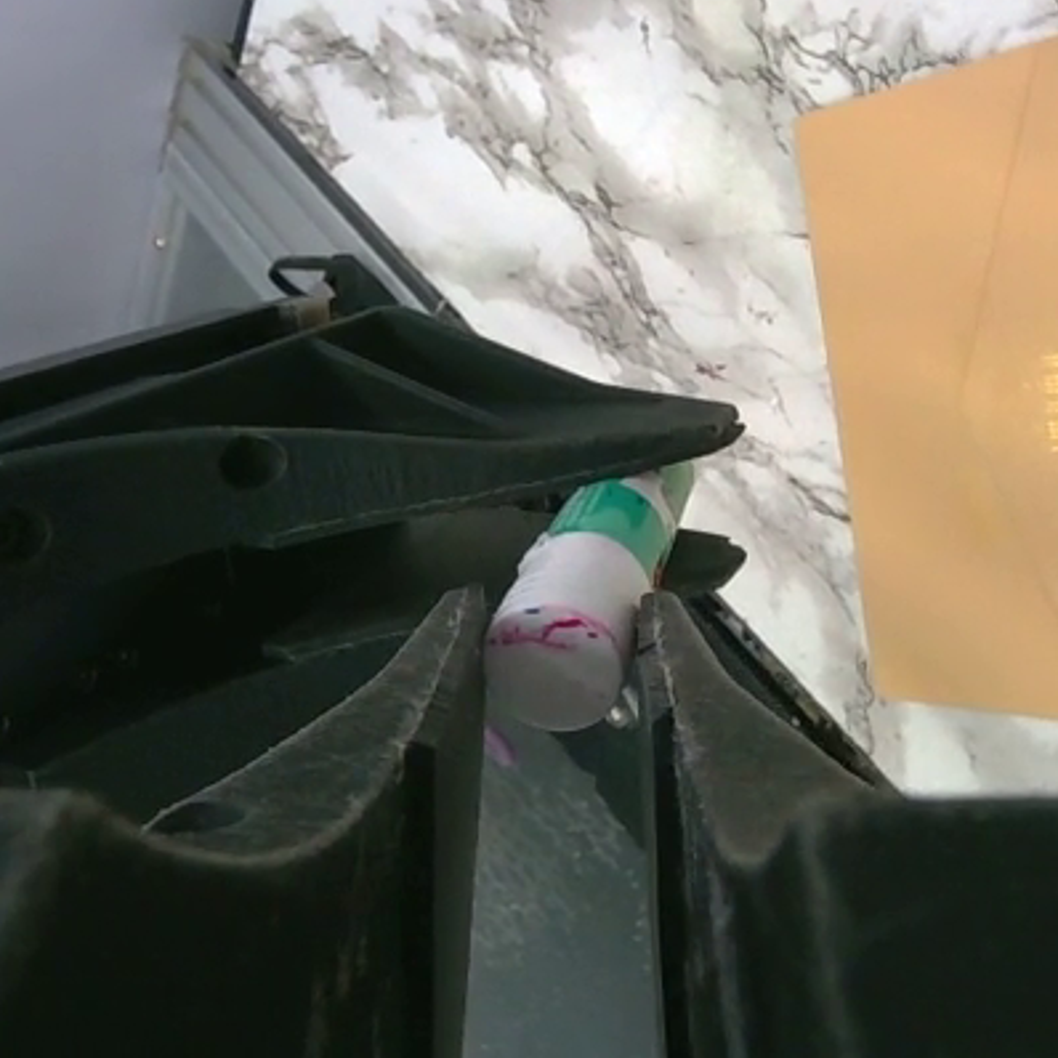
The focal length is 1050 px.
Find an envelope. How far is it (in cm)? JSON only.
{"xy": [966, 190], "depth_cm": 34.0}
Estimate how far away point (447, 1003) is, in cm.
8.9
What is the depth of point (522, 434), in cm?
17.9
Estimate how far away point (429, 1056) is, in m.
0.081
